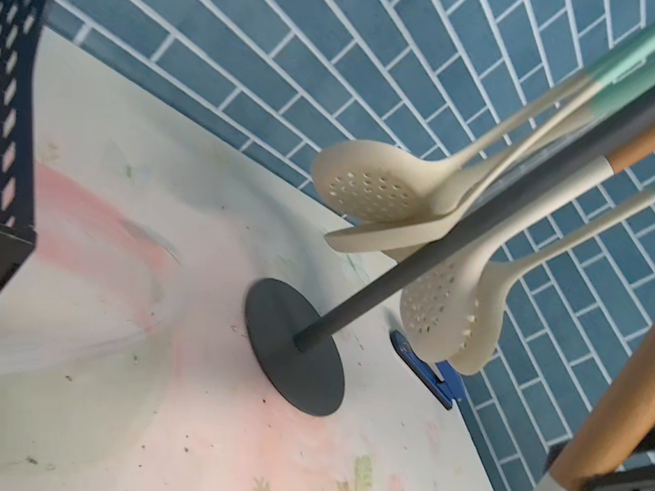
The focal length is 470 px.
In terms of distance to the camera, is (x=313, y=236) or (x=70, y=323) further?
(x=313, y=236)

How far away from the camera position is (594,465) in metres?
0.154

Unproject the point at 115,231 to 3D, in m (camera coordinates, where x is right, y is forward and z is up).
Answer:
(-0.154, 0.339, 0.007)

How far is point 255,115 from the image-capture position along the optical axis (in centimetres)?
58.7

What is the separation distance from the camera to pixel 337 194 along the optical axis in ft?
1.311

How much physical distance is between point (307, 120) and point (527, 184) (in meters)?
0.330

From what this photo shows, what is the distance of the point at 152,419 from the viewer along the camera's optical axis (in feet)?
0.904

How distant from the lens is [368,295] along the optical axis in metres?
0.413

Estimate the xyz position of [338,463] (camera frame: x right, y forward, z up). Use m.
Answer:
(0.009, 0.403, -0.187)

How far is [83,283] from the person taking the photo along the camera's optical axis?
291mm

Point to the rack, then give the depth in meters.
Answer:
(311, 382), 0.432 meters

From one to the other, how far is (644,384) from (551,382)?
669mm

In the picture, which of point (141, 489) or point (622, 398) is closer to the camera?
point (622, 398)

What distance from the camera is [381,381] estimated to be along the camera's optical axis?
22.09 inches

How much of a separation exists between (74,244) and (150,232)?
0.071 meters

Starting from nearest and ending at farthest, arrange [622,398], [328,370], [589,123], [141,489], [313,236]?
1. [622,398]
2. [141,489]
3. [589,123]
4. [328,370]
5. [313,236]

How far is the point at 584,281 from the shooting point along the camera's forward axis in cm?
76.0

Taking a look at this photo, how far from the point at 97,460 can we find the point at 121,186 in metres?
0.205
